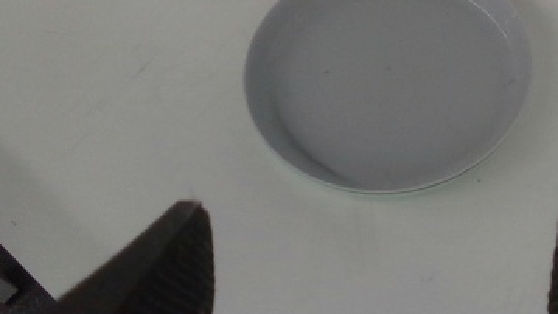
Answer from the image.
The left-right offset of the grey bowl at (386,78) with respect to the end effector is 1.9 cm right.
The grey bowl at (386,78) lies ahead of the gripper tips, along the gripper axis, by 31.8 cm.
